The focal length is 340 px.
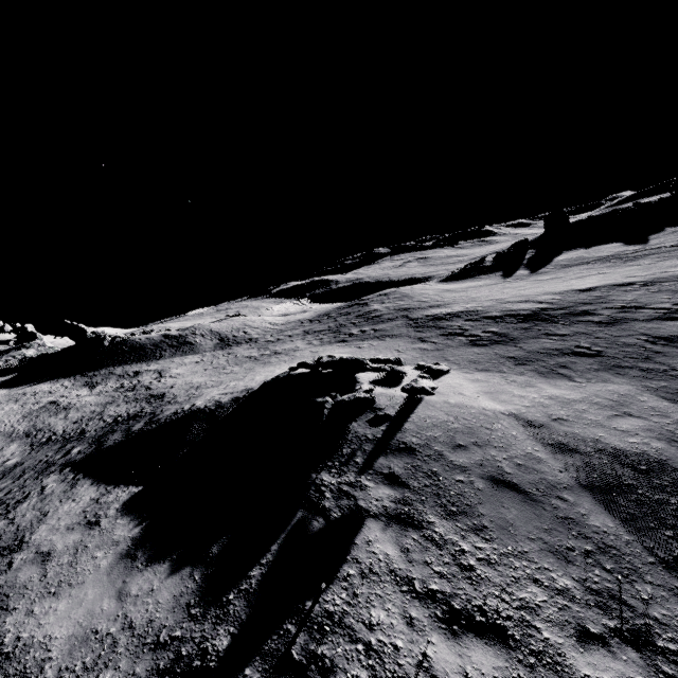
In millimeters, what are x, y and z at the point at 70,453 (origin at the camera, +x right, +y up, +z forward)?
(-11406, -4882, 14398)

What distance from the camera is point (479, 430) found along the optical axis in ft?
29.9

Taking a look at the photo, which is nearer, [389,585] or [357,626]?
[357,626]

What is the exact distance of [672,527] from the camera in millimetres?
6051

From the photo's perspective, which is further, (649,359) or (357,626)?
(649,359)

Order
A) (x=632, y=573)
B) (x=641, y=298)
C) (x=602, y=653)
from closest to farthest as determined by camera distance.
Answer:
(x=602, y=653) < (x=632, y=573) < (x=641, y=298)

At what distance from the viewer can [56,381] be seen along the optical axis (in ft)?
101

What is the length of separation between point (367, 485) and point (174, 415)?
30.6 feet

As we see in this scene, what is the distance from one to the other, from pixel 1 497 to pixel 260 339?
22570 mm

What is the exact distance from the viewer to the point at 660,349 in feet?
37.4

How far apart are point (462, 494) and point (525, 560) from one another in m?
1.63

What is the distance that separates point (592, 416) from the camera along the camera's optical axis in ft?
29.2

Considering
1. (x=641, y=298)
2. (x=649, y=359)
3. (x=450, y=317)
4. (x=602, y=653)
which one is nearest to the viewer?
(x=602, y=653)

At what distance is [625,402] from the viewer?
9.29 m

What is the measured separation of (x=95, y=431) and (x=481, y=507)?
1792 cm

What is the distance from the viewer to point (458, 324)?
62.5ft

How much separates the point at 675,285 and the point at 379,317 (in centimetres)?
1632

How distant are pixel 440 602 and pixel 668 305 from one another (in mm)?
16645

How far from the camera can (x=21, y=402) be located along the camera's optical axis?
87.2ft

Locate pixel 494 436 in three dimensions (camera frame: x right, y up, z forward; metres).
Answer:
(4.04, -2.55, 8.82)

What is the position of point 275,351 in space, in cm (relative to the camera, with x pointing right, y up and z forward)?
(-472, -91, 2541)

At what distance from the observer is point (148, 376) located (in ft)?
92.4

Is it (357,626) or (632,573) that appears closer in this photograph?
(357,626)
